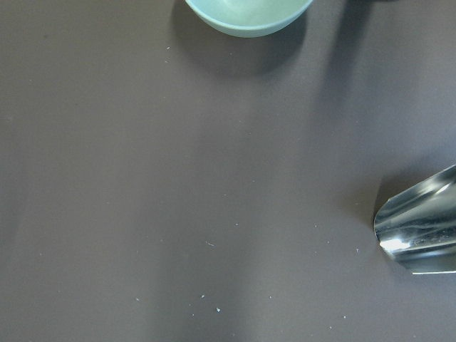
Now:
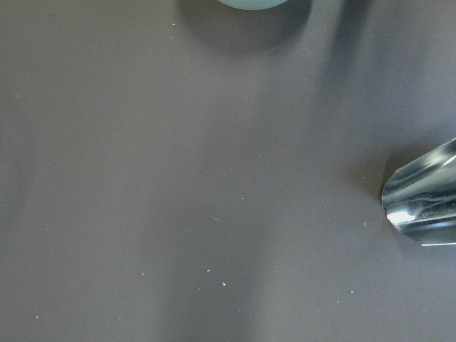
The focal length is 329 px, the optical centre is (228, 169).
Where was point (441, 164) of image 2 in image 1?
[435, 192]
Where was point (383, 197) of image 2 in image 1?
[376, 224]
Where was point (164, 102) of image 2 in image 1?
[158, 126]
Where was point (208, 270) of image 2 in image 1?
[202, 296]
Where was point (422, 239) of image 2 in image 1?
[413, 267]
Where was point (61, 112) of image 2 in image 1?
[54, 135]
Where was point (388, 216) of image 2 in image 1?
[381, 243]
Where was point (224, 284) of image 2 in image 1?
[218, 310]
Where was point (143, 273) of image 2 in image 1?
[137, 299]
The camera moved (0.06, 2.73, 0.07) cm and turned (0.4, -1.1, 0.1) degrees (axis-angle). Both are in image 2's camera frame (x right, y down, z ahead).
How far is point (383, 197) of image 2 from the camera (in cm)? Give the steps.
Same point in image 1: (376, 224)
Lens distortion: small
With the camera's turn undone = (376, 224) rotated by (-0.4, 1.1, -0.1) degrees = (384, 227)
Parallax in y = 227 - 197 = 30 px
Pixels from centre = 227 - 169 = 58 px
Depth = (focal length · move down - pixels from centre · move ahead) / parallax = (329 · 2.73 - 58 · 0.07) / 30 = (898.17 - 4.06) / 30 = 894.11 / 30 = 29.8 cm
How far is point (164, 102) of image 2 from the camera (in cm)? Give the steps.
Same point in image 1: (158, 126)
Lens distortion: small
With the camera's turn undone = (158, 126) rotated by (-0.4, 1.1, -0.1) degrees = (165, 129)
Parallax in y = 129 - 102 = 27 px
Pixels from centre = 129 - 169 = -40 px
Depth = (focal length · move down - pixels from centre · move ahead) / parallax = (329 · 2.73 - (-40) · 0.07) / 27 = (898.17 - (-2.8)) / 27 = 900.97 / 27 = 33.4 cm
